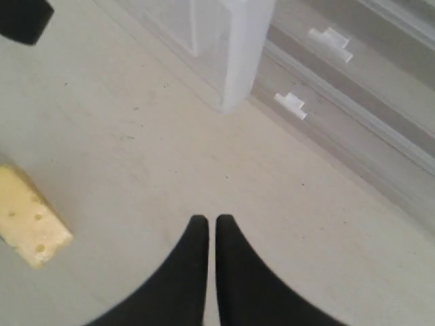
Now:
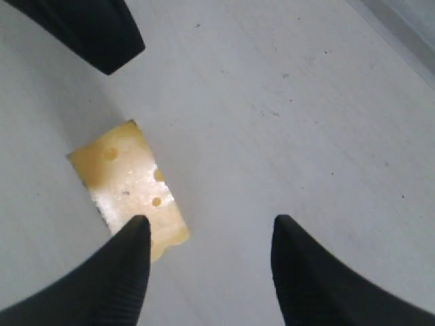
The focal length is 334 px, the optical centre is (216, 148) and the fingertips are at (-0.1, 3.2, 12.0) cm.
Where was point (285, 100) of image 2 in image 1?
[137, 126]
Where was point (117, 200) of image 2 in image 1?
[6, 221]
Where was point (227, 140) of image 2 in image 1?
[96, 163]
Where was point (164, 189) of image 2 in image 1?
[42, 207]
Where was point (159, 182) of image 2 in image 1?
[36, 203]
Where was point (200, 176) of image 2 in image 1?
[79, 194]
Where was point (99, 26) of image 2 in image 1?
out of view
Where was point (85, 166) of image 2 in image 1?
out of view
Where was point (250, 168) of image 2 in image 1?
[115, 180]
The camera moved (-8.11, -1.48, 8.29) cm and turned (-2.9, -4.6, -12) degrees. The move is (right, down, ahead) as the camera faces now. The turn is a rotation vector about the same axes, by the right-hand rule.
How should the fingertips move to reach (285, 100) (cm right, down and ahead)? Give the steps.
Same point in image 1: (137, 126)
Lens distortion: small
Corrected for the turn = (137, 126) rotated by (2.9, 4.6, 12) degrees = (172, 96)
Shift in x = 172 - 285 = -113 px
Pixels from centre = 172 - 216 = -44 px
Depth = (focal length * move right - pixels from centre * move ahead) / shift = (334 * (-8.11) - (-44) * 8.29) / (-113) = (-2708.74 - (-364.76)) / (-113) = -2343.98 / (-113) = 20.7 cm
Right of the camera = (x - centre x) * depth / focal length = (285 - 216) * 20.7 / 334 = 4.3 cm
Down from the camera = (y - centre y) * depth / focal length = (100 - 148) * 20.7 / 334 = -3.0 cm
Offset = (right, down, depth) - fingertips = (4.3, -3.0, 20.7) - (-0.1, 3.2, 12.0) = (4.4, -6.2, 8.7) cm
Between the fingers? no
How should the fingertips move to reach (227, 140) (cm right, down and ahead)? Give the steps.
Same point in image 1: (96, 163)
Lens distortion: small
Corrected for the turn = (96, 163) rotated by (2.9, 4.6, 12) degrees = (126, 124)
Shift in x = 126 - 227 = -101 px
Pixels from centre = 126 - 216 = -90 px
Depth = (focal length * move right - pixels from centre * move ahead) / shift = (334 * (-8.11) - (-90) * 8.29) / (-101) = (-2708.74 - (-746.1)) / (-101) = -1962.64 / (-101) = 19.4 cm
Right of the camera = (x - centre x) * depth / focal length = (227 - 216) * 19.4 / 334 = 0.6 cm
Down from the camera = (y - centre y) * depth / focal length = (140 - 148) * 19.4 / 334 = -0.5 cm
Offset = (right, down, depth) - fingertips = (0.6, -0.5, 19.4) - (-0.1, 3.2, 12.0) = (0.7, -3.7, 7.4) cm
Between the fingers? no
